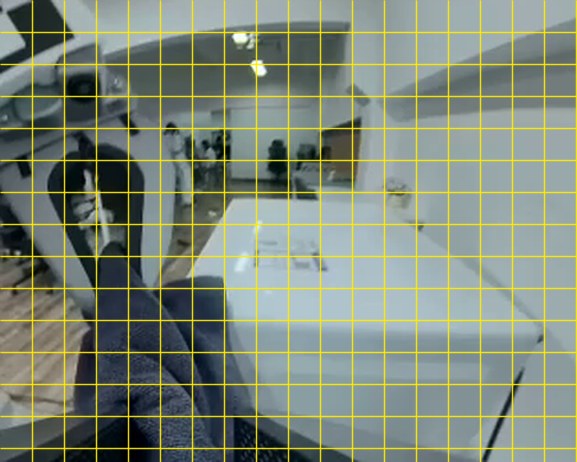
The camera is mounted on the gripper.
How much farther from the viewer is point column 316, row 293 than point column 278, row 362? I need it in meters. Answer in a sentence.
From the camera, point column 316, row 293 is more distant than point column 278, row 362 by 0.05 m.
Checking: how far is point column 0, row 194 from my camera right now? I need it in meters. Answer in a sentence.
Along the camera's viewing axis, point column 0, row 194 is 0.09 m out.
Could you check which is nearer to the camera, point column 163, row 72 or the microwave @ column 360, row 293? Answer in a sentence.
Depth-wise, of point column 163, row 72 and the microwave @ column 360, row 293, the nearer is the microwave @ column 360, row 293.
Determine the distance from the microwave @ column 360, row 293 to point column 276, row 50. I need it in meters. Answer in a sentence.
The microwave @ column 360, row 293 and point column 276, row 50 are 5.49 m apart.
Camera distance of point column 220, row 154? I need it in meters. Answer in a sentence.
The distance from the camera to point column 220, row 154 comes out to 5.20 m.
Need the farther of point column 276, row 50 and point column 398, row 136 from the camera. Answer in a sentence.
When point column 276, row 50 and point column 398, row 136 are compared by camera distance, the farther is point column 276, row 50.
